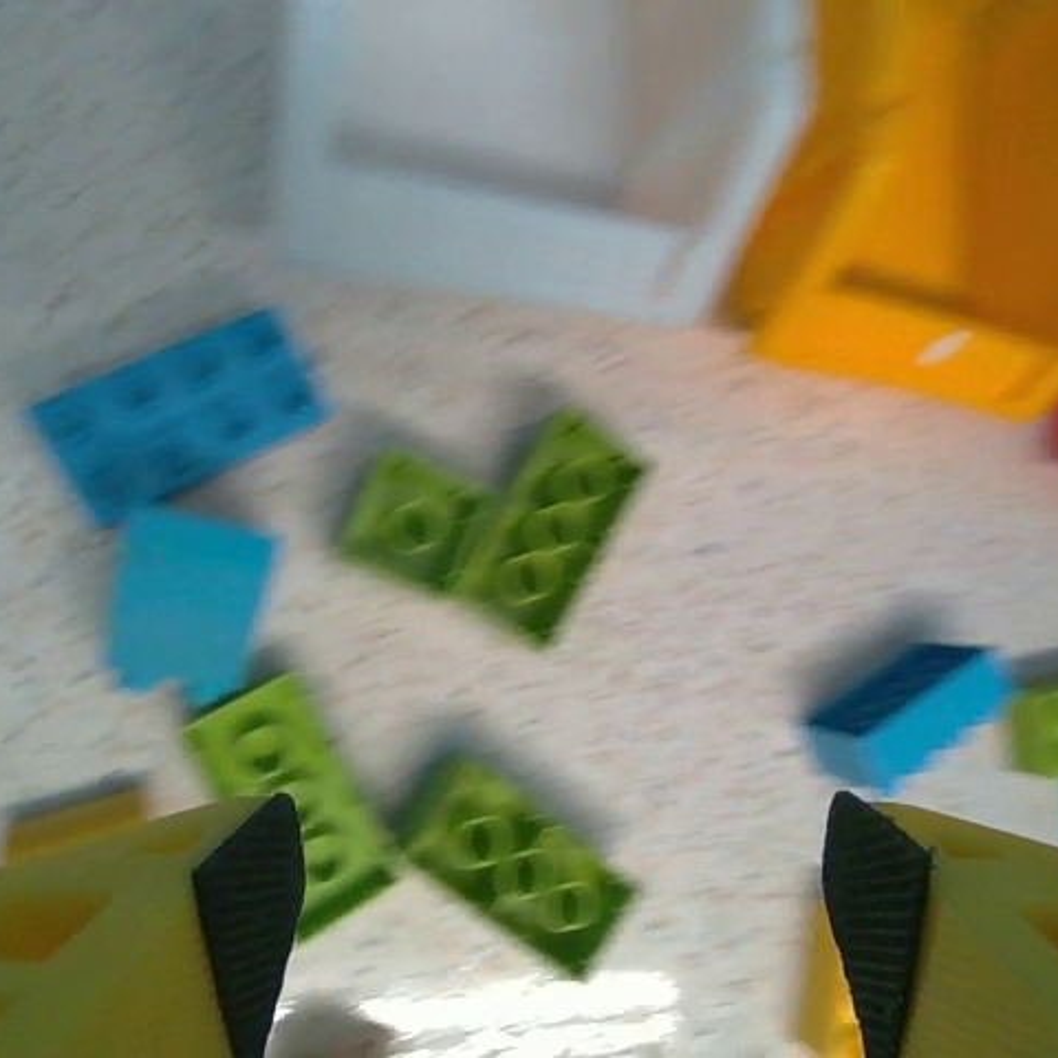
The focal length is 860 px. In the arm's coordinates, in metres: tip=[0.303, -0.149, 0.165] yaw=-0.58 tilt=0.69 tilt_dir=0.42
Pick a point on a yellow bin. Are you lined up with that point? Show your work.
Yellow bin: pixel (995, 199)
Going straight down, the gripper lands at: (338, 698)
Gap right in the picture ≈ 0.230 m
Gap up in the picture ≈ 0.177 m
Picture right, in the arm's axes = (cos(yaw), sin(yaw)) = (cos(-0.58), sin(-0.58)) = (0.836, -0.548)
Picture up, in the arm's axes = (-sin(yaw), cos(yaw)) = (0.548, 0.836)
Move = gap right * picture right + gap up * picture up = 0.230 * (0.836, -0.548) + 0.177 * (0.548, 0.836) = (0.289, 0.022) m
Target = tip + move = (0.303, -0.149) + (0.289, 0.022) = (0.592, -0.127) m
Length of the move = sqrt(0.289^2 + 0.022^2) = 0.290 m
Lined up (within 0.02 m)? 0.290 >= 0.02, so no
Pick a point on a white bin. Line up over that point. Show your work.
White bin: pixel (532, 155)
Going straight down, the gripper lands at: (338, 698)
Gap right in the picture ≈ 0.054 m
Gap up in the picture ≈ 0.166 m
Picture right, in the arm's axes = (cos(yaw), sin(yaw)) = (cos(-0.58), sin(-0.58)) = (0.836, -0.548)
Picture up, in the arm's axes = (-sin(yaw), cos(yaw)) = (0.548, 0.836)
Move = gap right * picture right + gap up * picture up = 0.054 * (0.836, -0.548) + 0.166 * (0.548, 0.836) = (0.136, 0.109) m
Target = tip + move = (0.303, -0.149) + (0.136, 0.109) = (0.439, -0.040) m
Length of the move = sqrt(0.136^2 + 0.109^2) = 0.174 m
Lined up before moving (within 0.02 m)? 0.174 >= 0.02, so no
